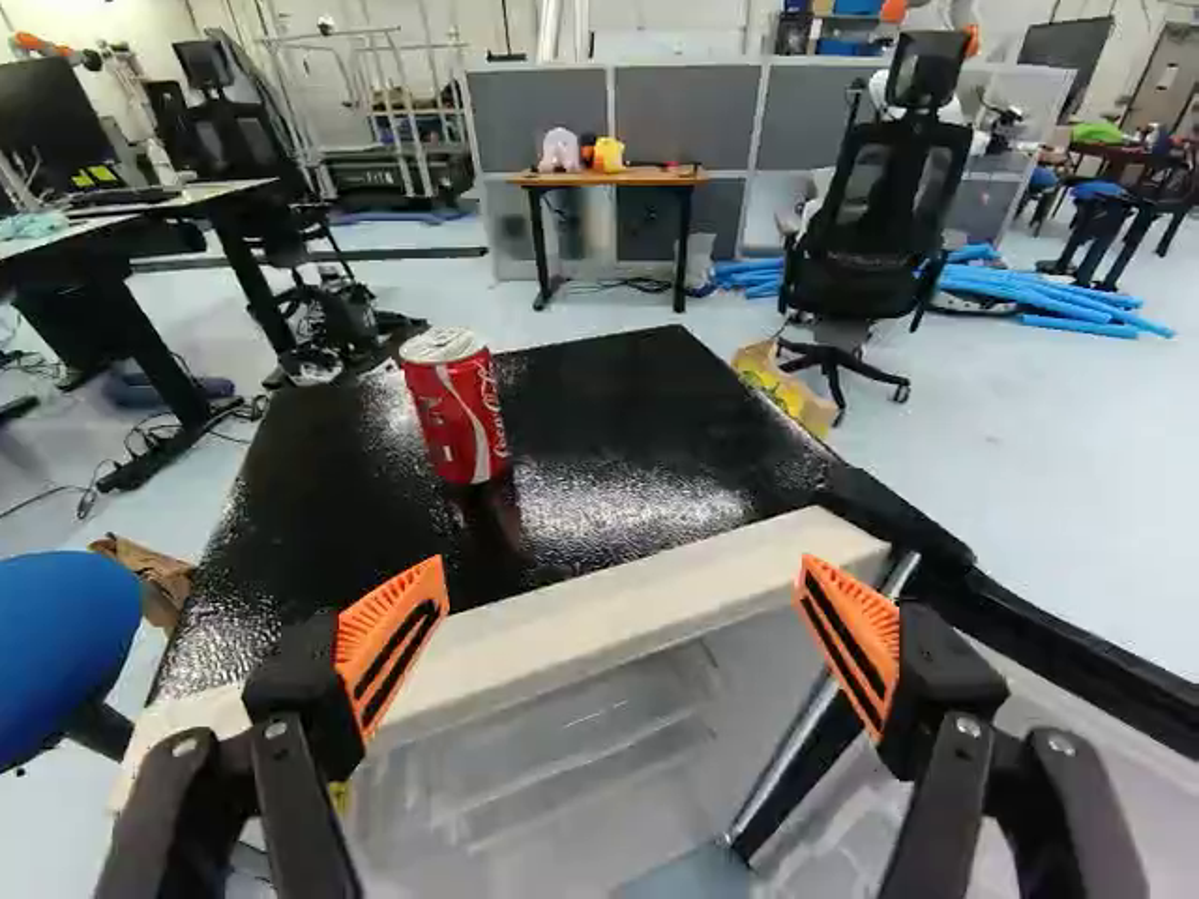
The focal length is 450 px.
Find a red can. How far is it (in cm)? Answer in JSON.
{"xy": [446, 360], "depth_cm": 28.0}
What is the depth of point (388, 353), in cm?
208.3
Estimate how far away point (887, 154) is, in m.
1.417
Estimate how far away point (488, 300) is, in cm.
295.9
